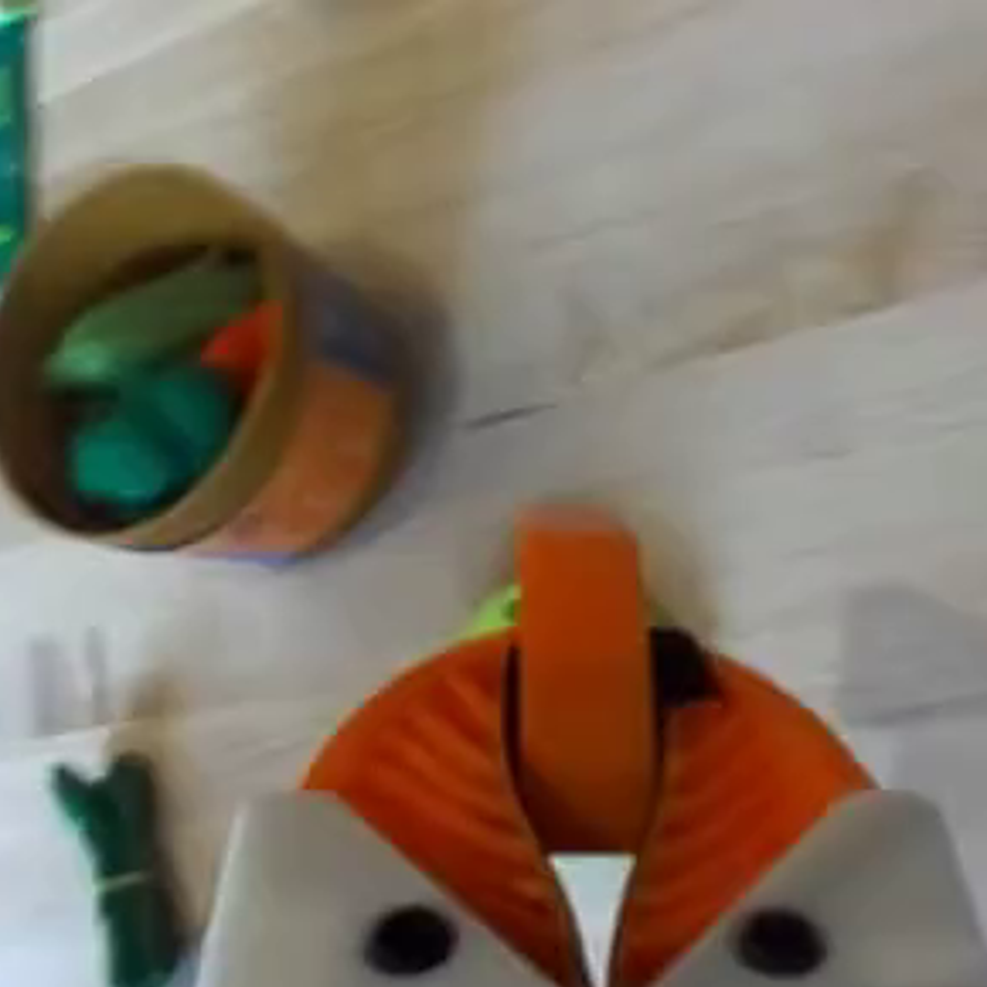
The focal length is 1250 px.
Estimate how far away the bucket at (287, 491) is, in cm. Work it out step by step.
Actual span ≈ 13.3 cm
Opposite edges: (179, 550), (209, 177)
Apparent span = √((209 - 179)² + (550 - 177)²) = 374 px
Distance from the camera = focal length · actual span / apparent span = 1250 · 13.3 / 374 = 44.5 cm
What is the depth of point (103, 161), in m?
0.583
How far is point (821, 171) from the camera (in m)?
0.441
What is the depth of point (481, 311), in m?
0.485
